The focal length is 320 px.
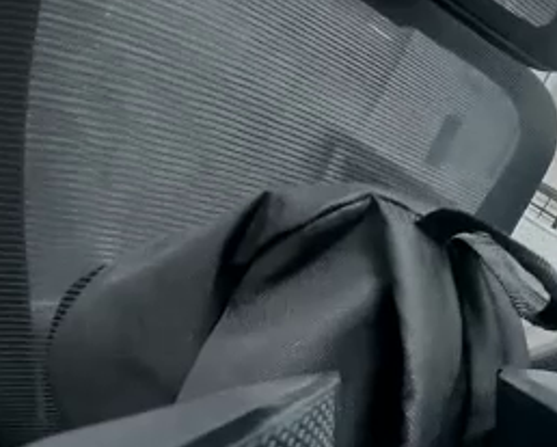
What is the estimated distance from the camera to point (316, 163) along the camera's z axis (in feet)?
0.91

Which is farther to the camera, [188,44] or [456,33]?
[456,33]

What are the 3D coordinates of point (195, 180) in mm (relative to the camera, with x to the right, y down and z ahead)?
(-60, -30, 249)

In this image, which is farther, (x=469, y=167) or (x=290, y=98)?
(x=469, y=167)

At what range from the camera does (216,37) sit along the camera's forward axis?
0.708ft

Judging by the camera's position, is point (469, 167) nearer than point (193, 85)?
No

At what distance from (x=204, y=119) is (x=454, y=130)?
23.1 cm

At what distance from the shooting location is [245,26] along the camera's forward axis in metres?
0.22

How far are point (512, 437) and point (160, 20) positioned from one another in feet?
0.91

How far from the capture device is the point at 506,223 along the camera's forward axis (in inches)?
11.77

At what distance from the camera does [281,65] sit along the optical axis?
0.24m

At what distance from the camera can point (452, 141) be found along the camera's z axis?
0.29m

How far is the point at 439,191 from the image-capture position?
0.31 meters

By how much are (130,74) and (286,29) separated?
0.11 metres

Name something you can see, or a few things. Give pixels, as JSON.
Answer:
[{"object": "bag", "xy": [361, 316]}]

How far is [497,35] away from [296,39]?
0.548 ft

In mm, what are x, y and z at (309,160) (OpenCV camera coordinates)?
(24, -52, 276)

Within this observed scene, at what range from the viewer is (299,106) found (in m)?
0.26
